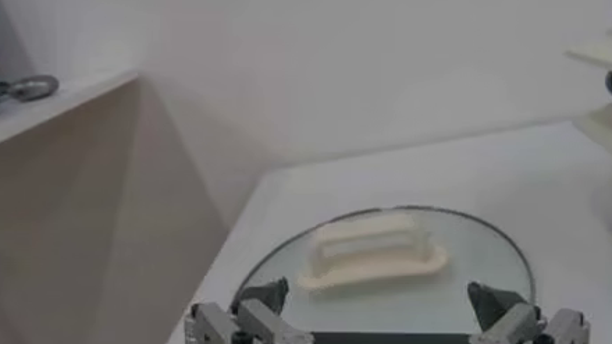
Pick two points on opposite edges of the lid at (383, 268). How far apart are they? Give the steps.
Real span ≈ 28.3 cm
Endpoints: (256, 267), (529, 271)
Span in pixels = √((529 − 256)² + (271 − 267)²) = 273 px
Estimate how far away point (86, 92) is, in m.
0.609
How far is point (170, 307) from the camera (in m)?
0.933
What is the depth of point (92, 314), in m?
0.963
